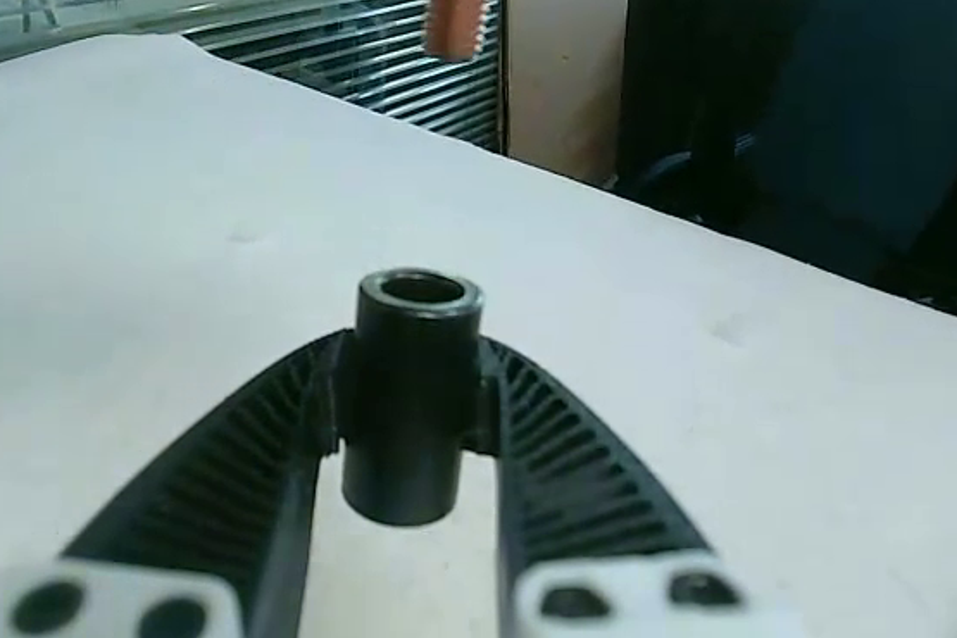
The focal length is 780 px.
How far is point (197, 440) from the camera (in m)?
0.10
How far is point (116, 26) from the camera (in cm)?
94.8
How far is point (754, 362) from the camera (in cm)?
34.6
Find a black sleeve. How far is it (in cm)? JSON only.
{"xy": [414, 395], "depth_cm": 11.9}
